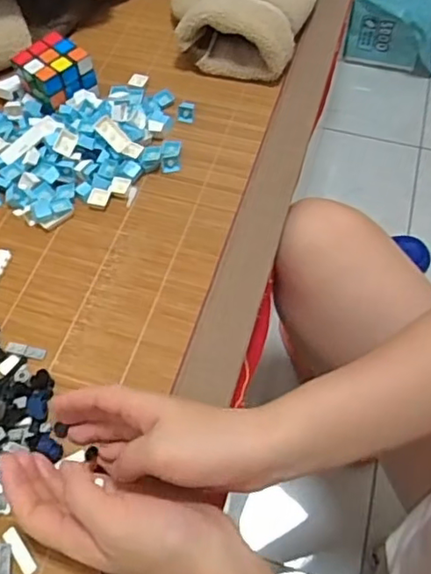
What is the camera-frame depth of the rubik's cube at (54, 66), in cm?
61.8
